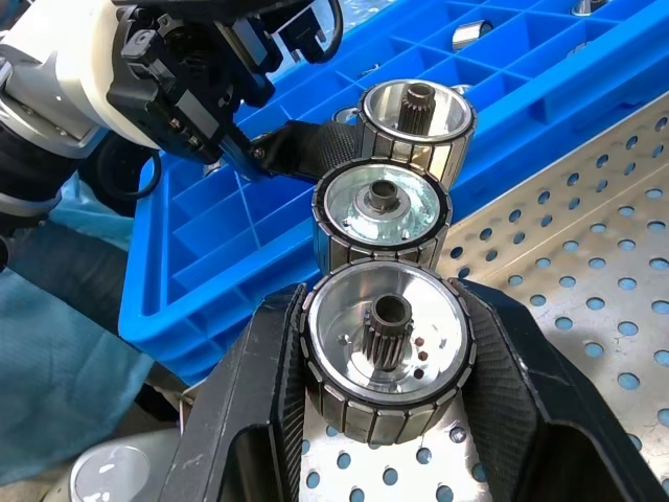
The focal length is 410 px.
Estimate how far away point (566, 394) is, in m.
0.062
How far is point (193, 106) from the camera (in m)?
0.141
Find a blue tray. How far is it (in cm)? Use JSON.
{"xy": [195, 276], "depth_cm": 23.8}
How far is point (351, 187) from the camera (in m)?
0.114
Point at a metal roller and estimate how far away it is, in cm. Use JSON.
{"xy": [379, 396], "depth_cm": 7.6}
